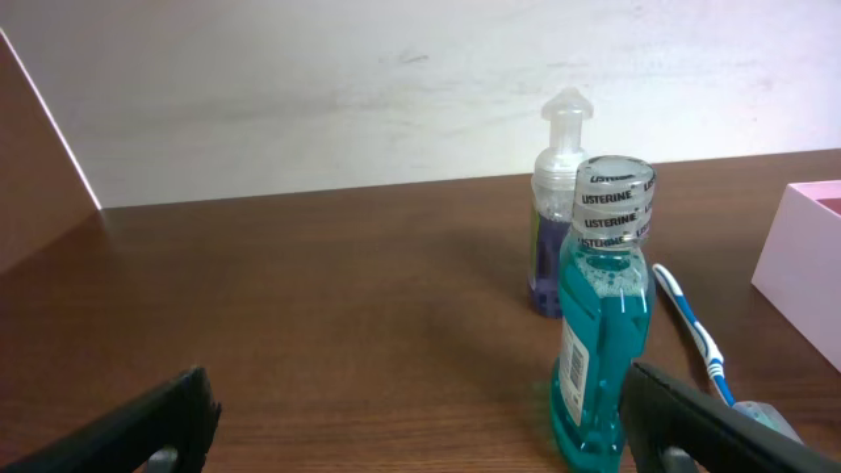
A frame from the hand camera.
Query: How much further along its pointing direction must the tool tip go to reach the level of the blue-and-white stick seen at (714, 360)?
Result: Approximately 15.1 centimetres.
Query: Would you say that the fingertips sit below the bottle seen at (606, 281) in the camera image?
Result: Yes.
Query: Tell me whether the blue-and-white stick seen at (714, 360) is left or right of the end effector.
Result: Right, that's it.
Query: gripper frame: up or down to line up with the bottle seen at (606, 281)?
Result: It's down.
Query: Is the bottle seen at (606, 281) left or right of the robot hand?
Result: That's right.
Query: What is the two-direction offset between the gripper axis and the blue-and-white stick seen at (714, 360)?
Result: Move 20.0 centimetres right and 13.0 centimetres down.
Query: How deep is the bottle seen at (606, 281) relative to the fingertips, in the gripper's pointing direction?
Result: About 8.6 centimetres, forward only.
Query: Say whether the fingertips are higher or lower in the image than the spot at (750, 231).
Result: The fingertips are lower in the image.
